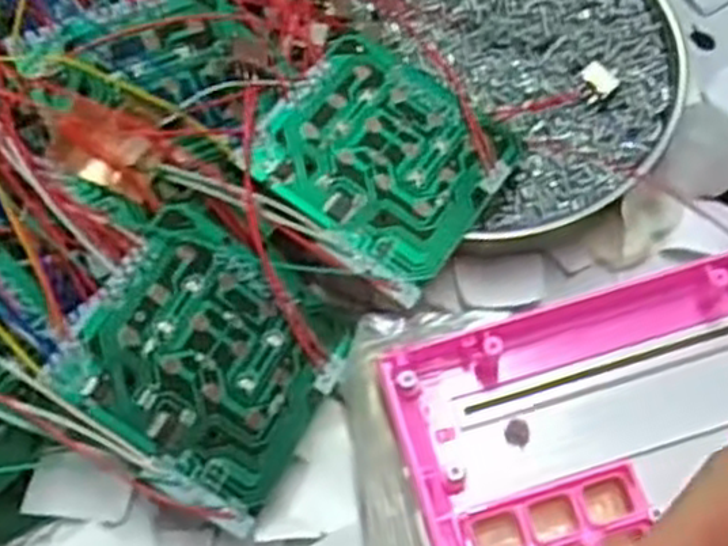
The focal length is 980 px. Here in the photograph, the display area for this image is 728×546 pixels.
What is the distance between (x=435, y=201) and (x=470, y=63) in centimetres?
7.2

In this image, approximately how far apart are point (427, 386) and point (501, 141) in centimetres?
9.2

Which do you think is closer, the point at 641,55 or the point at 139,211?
the point at 139,211

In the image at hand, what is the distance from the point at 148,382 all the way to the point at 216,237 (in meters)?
0.048

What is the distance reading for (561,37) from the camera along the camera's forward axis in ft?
1.155

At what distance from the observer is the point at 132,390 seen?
276mm

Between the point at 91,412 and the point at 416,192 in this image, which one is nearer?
the point at 91,412

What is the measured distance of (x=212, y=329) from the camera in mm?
290

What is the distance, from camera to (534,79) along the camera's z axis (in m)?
0.349

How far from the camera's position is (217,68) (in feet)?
1.011

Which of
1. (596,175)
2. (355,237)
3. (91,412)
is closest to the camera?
(91,412)

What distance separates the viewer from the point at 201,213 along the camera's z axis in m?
0.297

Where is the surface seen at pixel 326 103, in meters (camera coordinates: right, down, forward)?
(-0.012, -0.054, 0.316)

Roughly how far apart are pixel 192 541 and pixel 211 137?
121 millimetres

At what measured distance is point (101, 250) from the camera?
281 mm

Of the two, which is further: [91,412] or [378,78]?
[378,78]

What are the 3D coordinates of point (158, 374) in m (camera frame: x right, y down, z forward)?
(-0.058, 0.029, 0.280)

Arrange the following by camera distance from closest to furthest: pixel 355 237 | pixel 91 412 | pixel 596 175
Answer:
pixel 91 412
pixel 355 237
pixel 596 175

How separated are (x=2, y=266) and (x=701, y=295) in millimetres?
201

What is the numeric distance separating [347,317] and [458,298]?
3.7 cm

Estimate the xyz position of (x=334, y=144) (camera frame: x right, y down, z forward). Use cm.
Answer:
(-0.9, -4.1, 31.0)

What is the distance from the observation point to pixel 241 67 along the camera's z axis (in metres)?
0.303

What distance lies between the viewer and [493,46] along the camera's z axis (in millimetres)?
356
